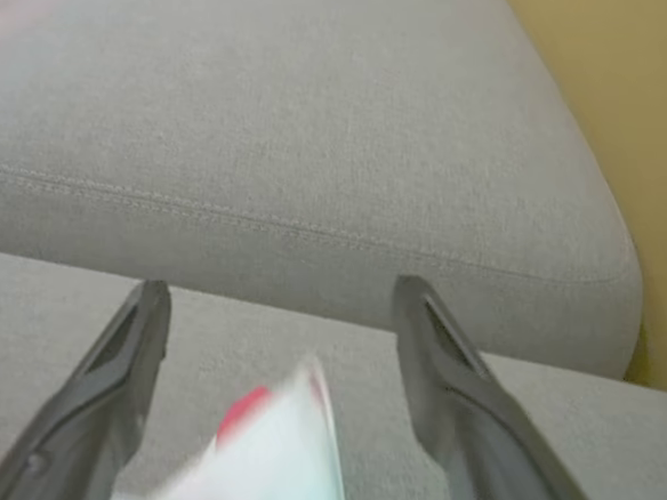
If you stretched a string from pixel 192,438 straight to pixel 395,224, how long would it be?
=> About 219 millimeters.
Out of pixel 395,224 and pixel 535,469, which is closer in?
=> Pixel 535,469.
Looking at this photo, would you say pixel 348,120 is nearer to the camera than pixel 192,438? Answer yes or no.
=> No.
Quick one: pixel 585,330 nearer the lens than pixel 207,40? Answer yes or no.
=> Yes.
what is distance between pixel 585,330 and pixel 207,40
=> About 369 millimeters.
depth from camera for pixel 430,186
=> About 398 millimeters.
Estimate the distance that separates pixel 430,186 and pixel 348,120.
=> About 82 millimeters.
